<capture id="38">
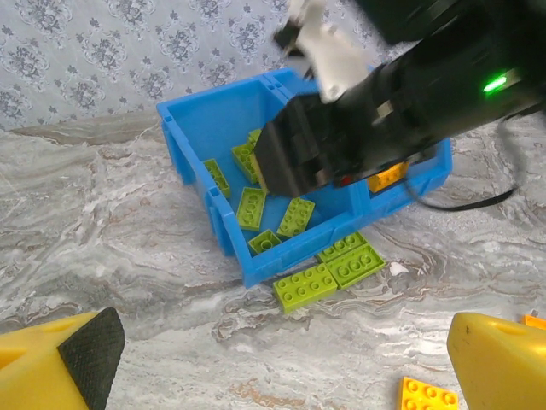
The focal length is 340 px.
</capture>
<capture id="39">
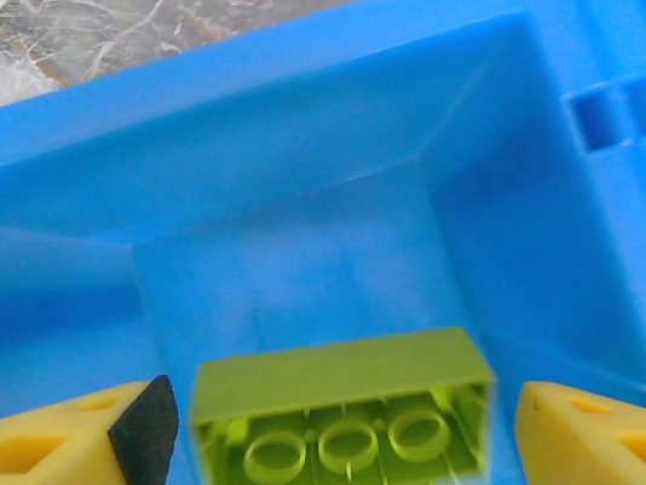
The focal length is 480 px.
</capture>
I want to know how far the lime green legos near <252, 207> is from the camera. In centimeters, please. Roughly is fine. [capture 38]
44 cm
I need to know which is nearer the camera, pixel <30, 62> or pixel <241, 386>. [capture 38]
pixel <241, 386>
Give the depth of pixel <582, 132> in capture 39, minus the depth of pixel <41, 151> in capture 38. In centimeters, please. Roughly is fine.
-44 cm
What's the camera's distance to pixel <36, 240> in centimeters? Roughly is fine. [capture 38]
42 cm
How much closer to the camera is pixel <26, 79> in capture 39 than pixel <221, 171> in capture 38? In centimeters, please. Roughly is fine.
29 cm
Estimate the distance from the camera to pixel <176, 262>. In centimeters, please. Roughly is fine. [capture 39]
19 cm
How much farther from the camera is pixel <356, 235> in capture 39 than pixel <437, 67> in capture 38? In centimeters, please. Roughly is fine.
3 cm
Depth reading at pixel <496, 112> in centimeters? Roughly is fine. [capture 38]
16 cm
